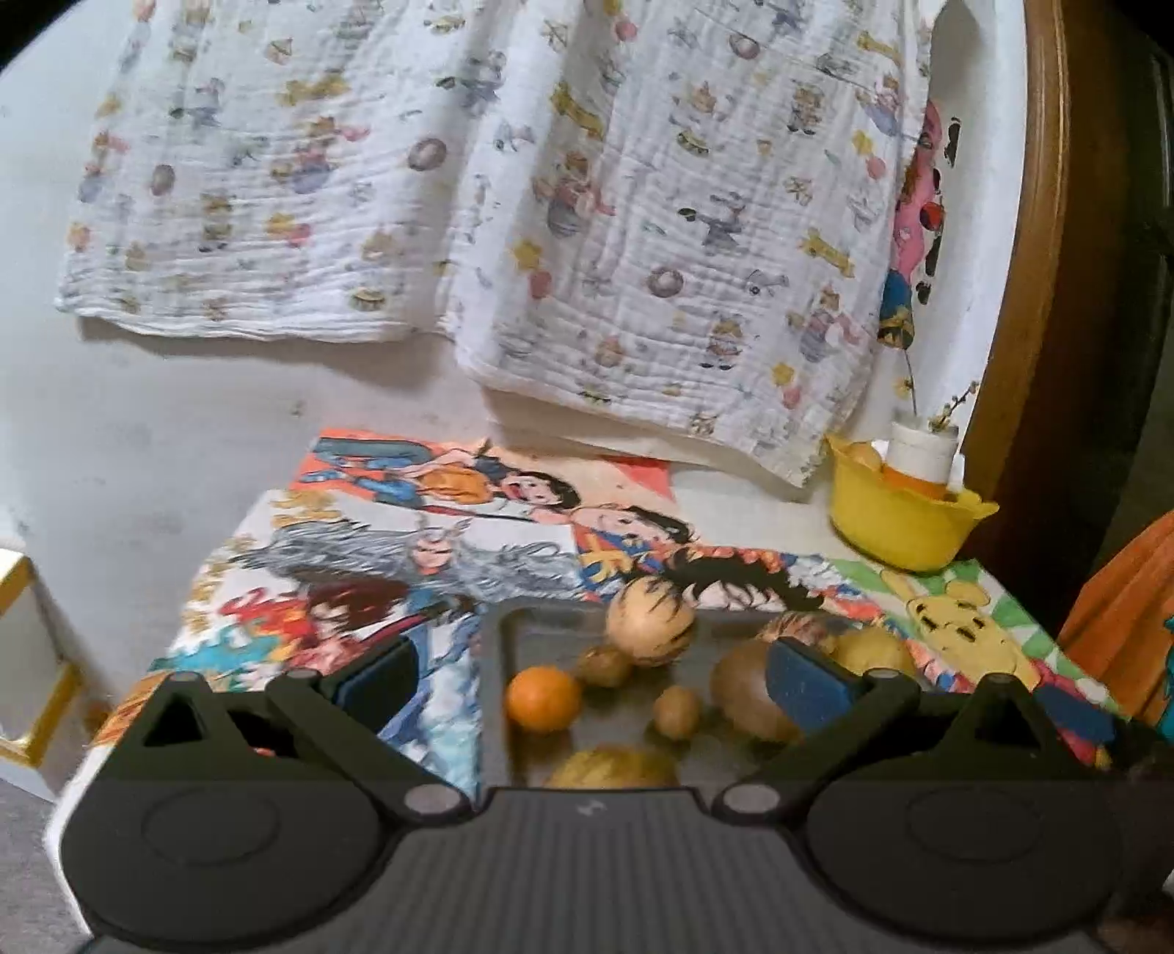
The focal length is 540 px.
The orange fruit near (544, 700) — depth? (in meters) That's 0.242 m.
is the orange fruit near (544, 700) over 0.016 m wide yes
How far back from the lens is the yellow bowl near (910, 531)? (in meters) The yellow bowl near (910, 531) sits about 0.494 m away.
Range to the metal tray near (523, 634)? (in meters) It's about 0.323 m away.
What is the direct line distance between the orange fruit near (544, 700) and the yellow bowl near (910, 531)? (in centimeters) It comes to 43.8 cm.
